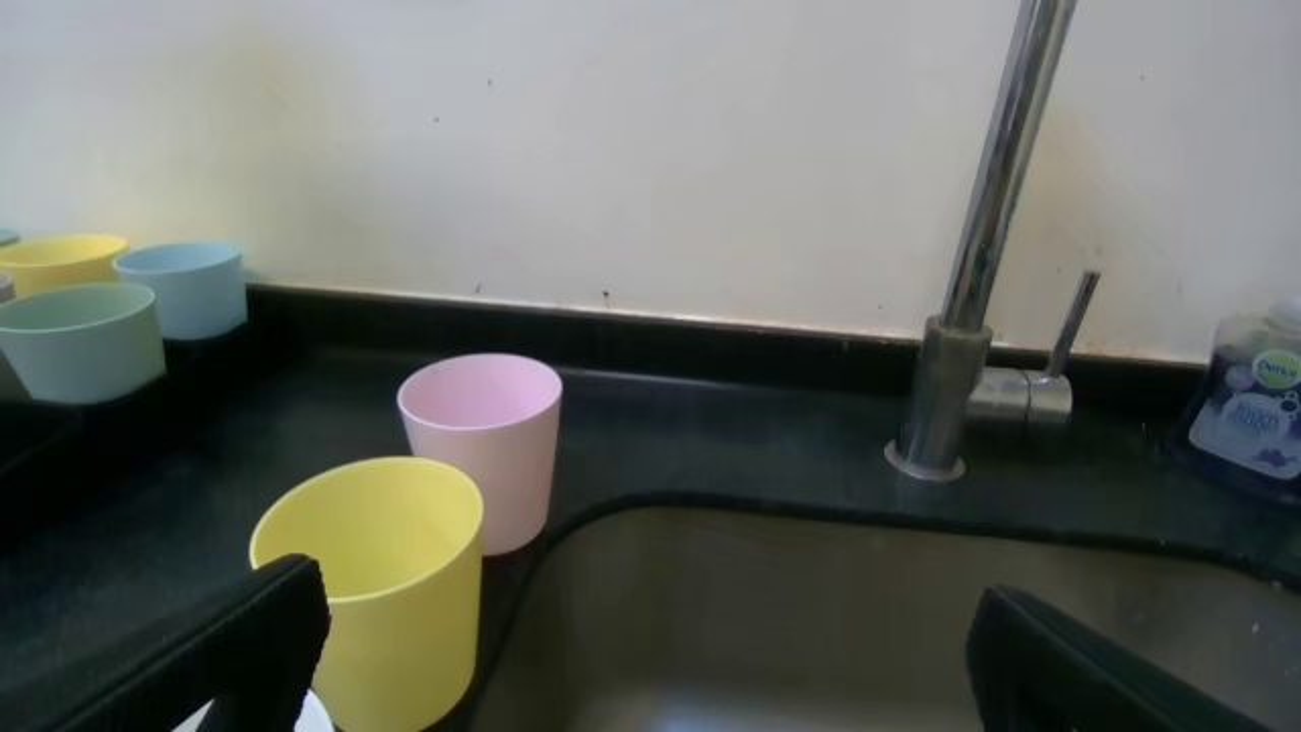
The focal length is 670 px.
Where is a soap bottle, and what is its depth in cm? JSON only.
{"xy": [1241, 428], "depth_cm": 38.3}
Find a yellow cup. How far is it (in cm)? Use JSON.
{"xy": [381, 517], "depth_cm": 25.9}
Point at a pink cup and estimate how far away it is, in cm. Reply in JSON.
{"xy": [476, 399], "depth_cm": 34.3}
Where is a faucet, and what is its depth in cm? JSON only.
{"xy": [964, 389], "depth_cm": 37.0}
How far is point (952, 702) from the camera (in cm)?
29.9
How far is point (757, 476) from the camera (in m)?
0.388
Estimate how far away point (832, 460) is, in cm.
40.4
